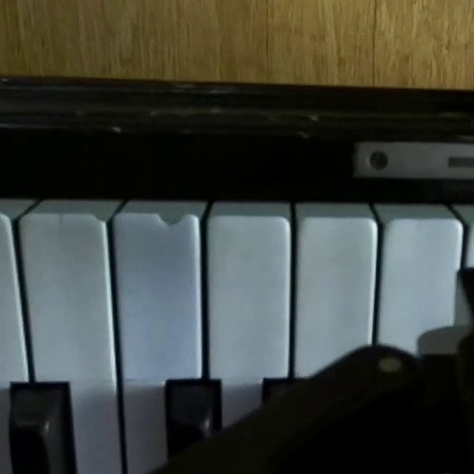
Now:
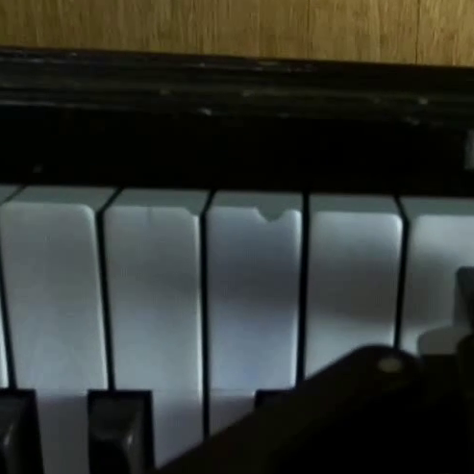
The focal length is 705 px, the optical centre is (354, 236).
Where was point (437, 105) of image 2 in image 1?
[328, 121]
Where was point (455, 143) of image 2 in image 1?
[343, 154]
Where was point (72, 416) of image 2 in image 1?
out of view
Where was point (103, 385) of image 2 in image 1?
[24, 377]
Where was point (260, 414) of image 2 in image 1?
on the gripper
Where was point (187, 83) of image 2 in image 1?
[103, 104]
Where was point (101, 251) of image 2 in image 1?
[19, 255]
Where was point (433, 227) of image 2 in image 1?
[318, 228]
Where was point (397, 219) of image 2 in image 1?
[286, 222]
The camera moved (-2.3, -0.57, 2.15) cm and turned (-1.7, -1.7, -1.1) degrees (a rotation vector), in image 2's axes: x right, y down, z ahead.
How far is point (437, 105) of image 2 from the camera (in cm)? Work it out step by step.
In image 1: (328, 121)
Lens distortion: small
With the camera's turn undone = (328, 121) rotated by (1.7, 1.7, 1.1) degrees = (351, 99)
Shift in x = 351 - 437 = -86 px
Pixels from centre = 351 - 354 = -3 px
Depth = (focal length * move right - pixels from centre * move ahead) / shift = (705 * (-2.3) - (-3) * 2.15) / (-86) = (-1621.5 - (-6.45)) / (-86) = -1615.05 / (-86) = 18.8 cm
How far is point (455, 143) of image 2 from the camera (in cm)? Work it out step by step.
In image 1: (343, 154)
Lens distortion: small
With the camera's turn undone = (343, 154) rotated by (1.7, 1.7, 1.1) degrees = (366, 133)
Shift in x = 366 - 455 = -89 px
Pixels from centre = 366 - 354 = 12 px
Depth = (focal length * move right - pixels from centre * move ahead) / shift = (705 * (-2.3) - 12 * 2.15) / (-89) = (-1621.5 - 25.8) / (-89) = -1647.3 / (-89) = 18.5 cm
